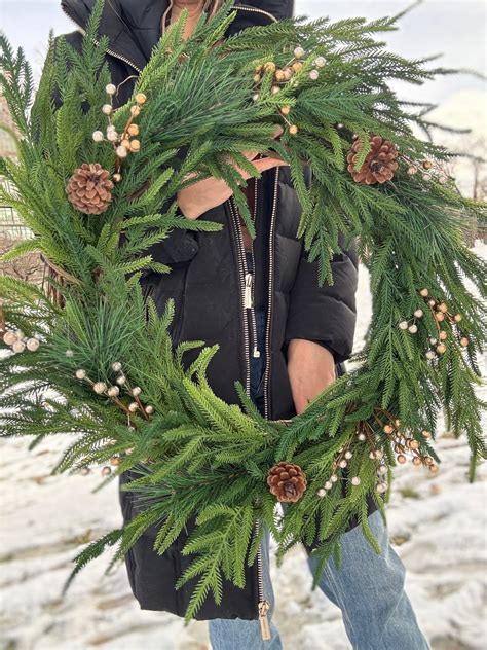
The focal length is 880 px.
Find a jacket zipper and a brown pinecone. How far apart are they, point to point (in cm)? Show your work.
Jacket zipper: pixel (247, 350), depth ~ 121.0 cm
Brown pinecone: pixel (374, 161), depth ~ 108.5 cm
Gap in the image plane ~ 28.4 cm
Depth gap = 121.0 - 108.5 = 12.5 cm
Total distance = sqrt(gap in the image plane**2 + depth gap**2) = sqrt(28.4**2 + 12.5**2) = 31.0 cm
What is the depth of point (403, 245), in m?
1.164
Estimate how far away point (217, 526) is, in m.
1.083
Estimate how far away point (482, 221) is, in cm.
112.3
